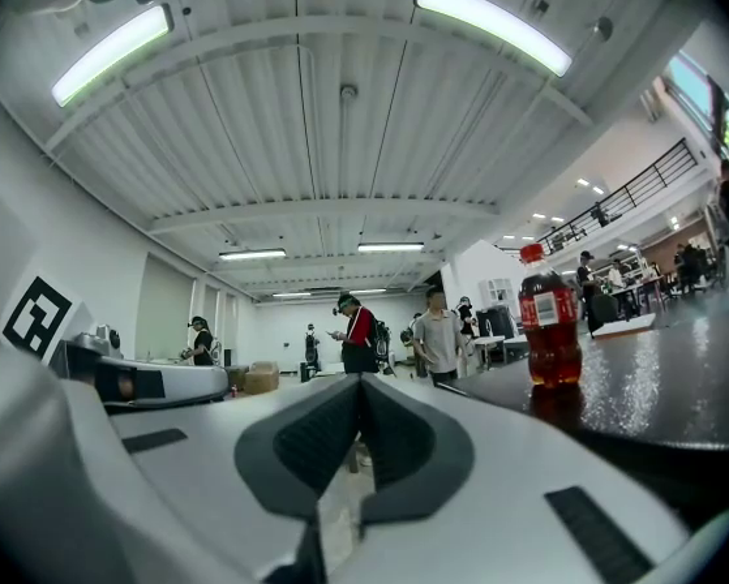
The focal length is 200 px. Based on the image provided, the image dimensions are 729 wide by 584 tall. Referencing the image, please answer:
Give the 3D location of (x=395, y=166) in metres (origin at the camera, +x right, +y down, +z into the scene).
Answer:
(0.354, -1.386, 1.918)

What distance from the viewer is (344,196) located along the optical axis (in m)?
2.35

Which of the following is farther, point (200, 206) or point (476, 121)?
point (200, 206)

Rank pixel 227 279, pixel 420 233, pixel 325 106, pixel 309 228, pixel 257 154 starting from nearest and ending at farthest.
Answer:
pixel 325 106 → pixel 257 154 → pixel 309 228 → pixel 420 233 → pixel 227 279

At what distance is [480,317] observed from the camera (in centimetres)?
322.3

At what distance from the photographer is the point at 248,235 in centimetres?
290.0

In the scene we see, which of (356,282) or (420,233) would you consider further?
(356,282)

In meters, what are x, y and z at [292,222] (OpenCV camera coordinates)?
(-1.087, -1.048, 2.757)

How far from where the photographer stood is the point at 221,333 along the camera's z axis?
4.24 meters

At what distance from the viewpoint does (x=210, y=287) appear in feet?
13.27

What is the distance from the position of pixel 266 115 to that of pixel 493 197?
3111 millimetres

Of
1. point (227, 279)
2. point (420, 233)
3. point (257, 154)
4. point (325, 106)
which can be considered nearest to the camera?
point (325, 106)

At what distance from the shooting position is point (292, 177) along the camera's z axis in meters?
1.92

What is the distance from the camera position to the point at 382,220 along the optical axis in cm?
299.2

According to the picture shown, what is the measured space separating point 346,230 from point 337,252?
0.86m

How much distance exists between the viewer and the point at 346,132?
1460 mm

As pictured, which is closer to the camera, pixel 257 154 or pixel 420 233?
pixel 257 154

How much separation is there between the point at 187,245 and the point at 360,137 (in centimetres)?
352.4

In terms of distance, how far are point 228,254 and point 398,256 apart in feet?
10.91

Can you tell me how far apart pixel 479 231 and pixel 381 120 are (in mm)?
2585

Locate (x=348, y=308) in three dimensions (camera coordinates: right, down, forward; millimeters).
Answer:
(-160, 169, 2015)

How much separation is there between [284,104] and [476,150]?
1.97 m

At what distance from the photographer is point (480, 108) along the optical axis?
47.35 inches
